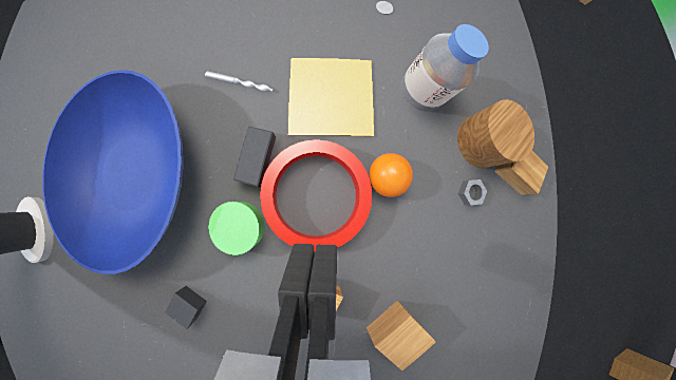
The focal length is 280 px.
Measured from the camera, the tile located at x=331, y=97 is 26.8 centimetres away.
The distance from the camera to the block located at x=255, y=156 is 23.9 centimetres.
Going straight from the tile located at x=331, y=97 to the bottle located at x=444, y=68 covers 11.5 centimetres.
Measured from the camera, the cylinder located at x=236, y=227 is 23.2 centimetres away.
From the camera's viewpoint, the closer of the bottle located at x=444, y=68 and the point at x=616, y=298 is the bottle located at x=444, y=68.
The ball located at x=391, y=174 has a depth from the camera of 23.4 centimetres.
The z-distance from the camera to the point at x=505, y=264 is 28.3 centimetres.
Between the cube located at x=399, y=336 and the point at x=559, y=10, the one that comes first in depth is the cube located at x=399, y=336.
